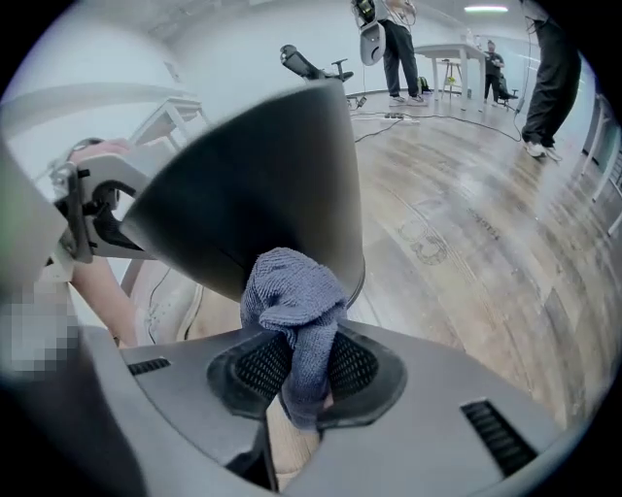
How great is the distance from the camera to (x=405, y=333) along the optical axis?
0.568 feet

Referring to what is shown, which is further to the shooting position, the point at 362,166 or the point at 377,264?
the point at 362,166

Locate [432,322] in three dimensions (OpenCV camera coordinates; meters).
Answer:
(0.185, 0.113, 0.165)

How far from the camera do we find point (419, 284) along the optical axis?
0.667 ft

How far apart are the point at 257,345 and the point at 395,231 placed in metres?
0.30

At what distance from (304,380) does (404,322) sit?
0.18 m

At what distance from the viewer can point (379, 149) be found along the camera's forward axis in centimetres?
50.0

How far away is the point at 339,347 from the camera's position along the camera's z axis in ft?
0.25

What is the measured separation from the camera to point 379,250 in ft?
0.86

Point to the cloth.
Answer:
[292,299]

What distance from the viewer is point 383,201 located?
33.0 centimetres

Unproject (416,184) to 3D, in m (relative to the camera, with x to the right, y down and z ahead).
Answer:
(0.294, -0.168, 0.329)

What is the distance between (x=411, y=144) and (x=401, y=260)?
1.895 feet

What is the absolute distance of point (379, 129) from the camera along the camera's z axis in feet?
2.12

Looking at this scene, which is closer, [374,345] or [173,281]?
[374,345]

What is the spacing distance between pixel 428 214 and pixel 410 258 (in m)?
0.13

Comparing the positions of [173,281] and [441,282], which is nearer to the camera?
[441,282]

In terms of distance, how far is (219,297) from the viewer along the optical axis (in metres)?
0.32
